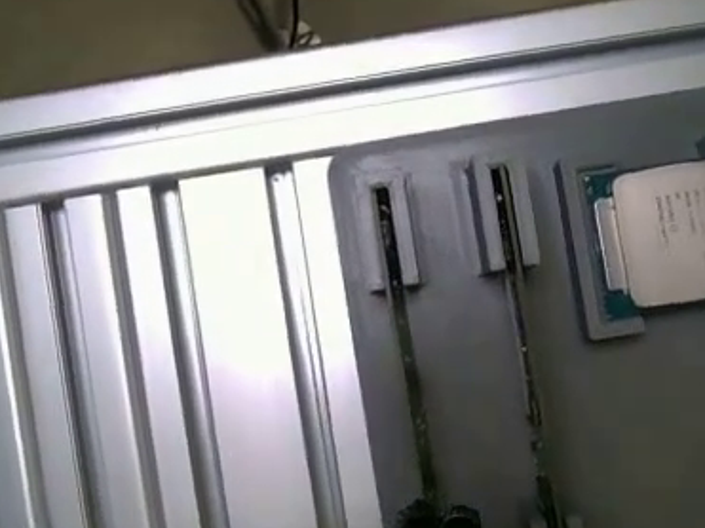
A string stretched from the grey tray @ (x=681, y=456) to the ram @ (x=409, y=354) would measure 9.3cm.
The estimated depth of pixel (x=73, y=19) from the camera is 116.3cm.
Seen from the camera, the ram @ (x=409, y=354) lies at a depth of 23.1cm.
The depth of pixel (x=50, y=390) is 25.6cm.
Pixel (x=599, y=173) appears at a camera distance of 23.0cm.
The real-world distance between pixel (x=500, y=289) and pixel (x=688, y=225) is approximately 6.0cm.
